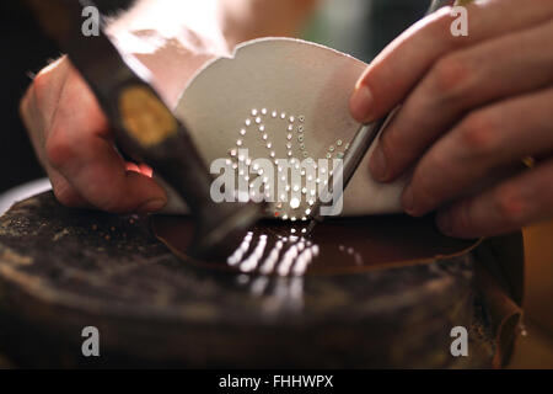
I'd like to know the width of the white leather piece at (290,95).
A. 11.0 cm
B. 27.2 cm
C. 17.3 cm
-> A
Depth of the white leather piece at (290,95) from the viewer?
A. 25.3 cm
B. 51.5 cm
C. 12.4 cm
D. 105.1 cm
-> A
